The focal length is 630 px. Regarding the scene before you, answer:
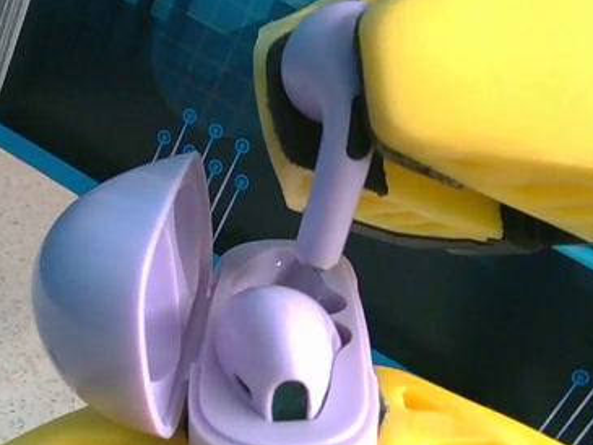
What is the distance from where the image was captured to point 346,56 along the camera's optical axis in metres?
0.069

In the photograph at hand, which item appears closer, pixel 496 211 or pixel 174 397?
pixel 174 397

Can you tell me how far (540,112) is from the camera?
0.222 ft

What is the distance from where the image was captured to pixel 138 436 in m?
0.071

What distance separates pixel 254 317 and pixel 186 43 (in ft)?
2.294

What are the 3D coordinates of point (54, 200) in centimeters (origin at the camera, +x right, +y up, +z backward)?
(-26.9, 2.4, -69.1)

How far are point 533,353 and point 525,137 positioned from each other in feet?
2.269

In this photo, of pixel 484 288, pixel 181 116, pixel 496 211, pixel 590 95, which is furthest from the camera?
pixel 181 116

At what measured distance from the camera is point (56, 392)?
0.464 m

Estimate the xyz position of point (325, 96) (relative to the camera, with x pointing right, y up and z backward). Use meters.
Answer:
(0.003, 0.014, -0.072)

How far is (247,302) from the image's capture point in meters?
0.067

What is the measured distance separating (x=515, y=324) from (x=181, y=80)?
18.29 inches

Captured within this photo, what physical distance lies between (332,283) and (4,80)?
83.0 centimetres

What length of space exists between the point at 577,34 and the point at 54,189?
28.15 inches

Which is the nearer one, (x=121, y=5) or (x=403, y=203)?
(x=403, y=203)

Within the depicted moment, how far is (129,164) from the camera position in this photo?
780 millimetres

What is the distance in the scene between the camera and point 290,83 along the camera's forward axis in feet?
0.247

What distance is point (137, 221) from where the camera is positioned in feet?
0.225

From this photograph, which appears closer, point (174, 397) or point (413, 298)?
point (174, 397)

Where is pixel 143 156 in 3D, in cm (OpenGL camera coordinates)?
(-18.9, 8.1, -77.1)

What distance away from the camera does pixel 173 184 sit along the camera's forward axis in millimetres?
76

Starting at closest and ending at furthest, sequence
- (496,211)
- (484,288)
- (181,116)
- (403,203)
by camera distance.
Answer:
1. (403,203)
2. (496,211)
3. (484,288)
4. (181,116)

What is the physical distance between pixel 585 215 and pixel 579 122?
28mm
